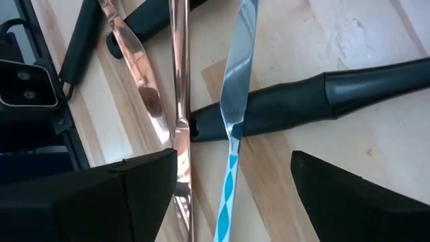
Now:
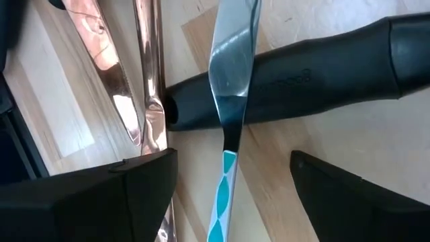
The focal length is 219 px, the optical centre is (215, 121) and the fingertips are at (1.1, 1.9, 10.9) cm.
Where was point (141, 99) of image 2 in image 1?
[173, 119]
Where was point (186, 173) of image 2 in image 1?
[203, 174]
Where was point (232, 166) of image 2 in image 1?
[235, 164]
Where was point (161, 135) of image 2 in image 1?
[186, 145]
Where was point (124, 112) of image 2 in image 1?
[159, 128]
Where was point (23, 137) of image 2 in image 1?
[75, 148]
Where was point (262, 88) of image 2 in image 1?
[254, 112]
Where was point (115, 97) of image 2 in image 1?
[153, 118]
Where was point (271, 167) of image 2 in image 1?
[264, 169]
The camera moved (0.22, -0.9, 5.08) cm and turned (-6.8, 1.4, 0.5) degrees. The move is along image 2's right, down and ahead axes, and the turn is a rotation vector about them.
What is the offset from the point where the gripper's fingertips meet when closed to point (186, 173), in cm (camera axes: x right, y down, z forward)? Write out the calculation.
Match in image 1: (203, 174)
Lens distortion: small
With the camera's turn undone = (203, 174) rotated by (6.8, -1.4, -0.5) degrees = (198, 147)
Disparity in y = 147 − 173 = -26 px
Pixels from centre = 147 − 121 = 26 px
Depth = (focal length × move down − pixels from centre × move ahead) ÷ disparity = (219 × (-0.9) − 26 × 5.08) ÷ (-26) = (-197.1 − 132.08) ÷ (-26) = -329.18 ÷ (-26) = 12.7 cm
Right of the camera = (x − centre x) × depth ÷ focal length = (186 − 215) × 12.7 ÷ 219 = -1.7 cm
Down from the camera = (y − centre y) × depth ÷ focal length = (173 − 121) × 12.7 ÷ 219 = 3.0 cm
From the fingertips = (right, down, depth) − fingertips = (-1.7, 3.0, 12.7) − (1.1, 1.9, 10.9) = (-2.8, 1.1, 1.8) cm
Between the fingers? maybe
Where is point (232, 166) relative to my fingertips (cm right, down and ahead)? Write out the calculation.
Match in image 1: (235, 164)
Lens distortion: small
With the camera's turn undone = (235, 164) rotated by (6.8, -1.4, -0.5) degrees = (230, 137)
Disparity in y = 137 − 166 = -29 px
Pixels from centre = 137 − 121 = 16 px
Depth = (focal length × move down − pixels from centre × move ahead) ÷ disparity = (219 × (-0.9) − 16 × 5.08) ÷ (-29) = (-197.1 − 81.28) ÷ (-29) = -278.38 ÷ (-29) = 9.6 cm
Right of the camera = (x − centre x) × depth ÷ focal length = (232 − 215) × 9.6 ÷ 219 = 0.7 cm
Down from the camera = (y − centre y) × depth ÷ focal length = (166 − 121) × 9.6 ÷ 219 = 2.0 cm
From the fingertips = (right, down, depth) − fingertips = (0.7, 2.0, 9.6) − (1.1, 1.9, 10.9) = (-0.4, 0.1, -1.3) cm
Between the fingers? yes
